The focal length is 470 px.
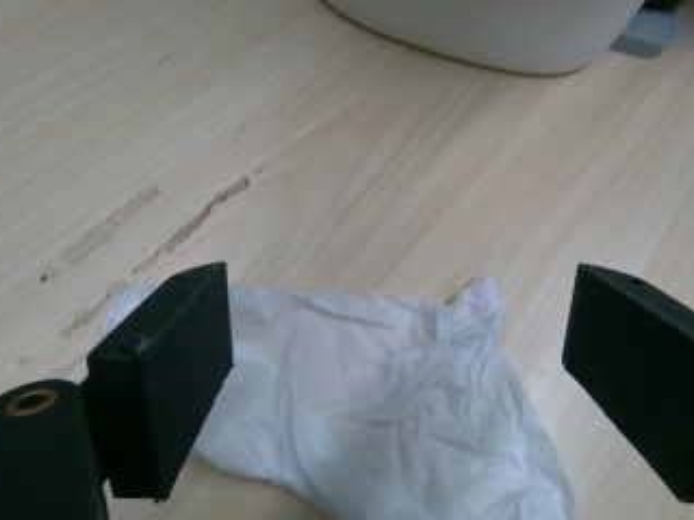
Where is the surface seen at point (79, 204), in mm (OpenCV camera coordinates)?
(-110, -23, 195)

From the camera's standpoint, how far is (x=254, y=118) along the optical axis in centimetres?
22.1

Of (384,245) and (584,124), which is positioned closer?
(384,245)

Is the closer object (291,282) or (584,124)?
(291,282)

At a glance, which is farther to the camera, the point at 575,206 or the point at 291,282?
the point at 575,206

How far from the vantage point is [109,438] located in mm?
67

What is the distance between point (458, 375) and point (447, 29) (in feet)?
0.549

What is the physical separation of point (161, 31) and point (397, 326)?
0.193 metres

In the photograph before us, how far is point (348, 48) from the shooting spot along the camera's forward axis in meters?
0.245

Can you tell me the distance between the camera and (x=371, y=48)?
0.809ft

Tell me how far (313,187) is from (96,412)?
15.1 cm

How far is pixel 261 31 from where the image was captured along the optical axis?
24.6 cm

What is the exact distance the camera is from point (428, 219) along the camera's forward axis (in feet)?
0.668

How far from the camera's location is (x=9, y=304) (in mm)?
175

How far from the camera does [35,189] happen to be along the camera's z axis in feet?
0.644

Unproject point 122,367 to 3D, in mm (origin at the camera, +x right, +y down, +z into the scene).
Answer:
(-31, 15, 65)

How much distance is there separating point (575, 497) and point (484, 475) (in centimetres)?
3.3

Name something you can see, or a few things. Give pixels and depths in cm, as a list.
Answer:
- tissue (376,399): 16.7 cm
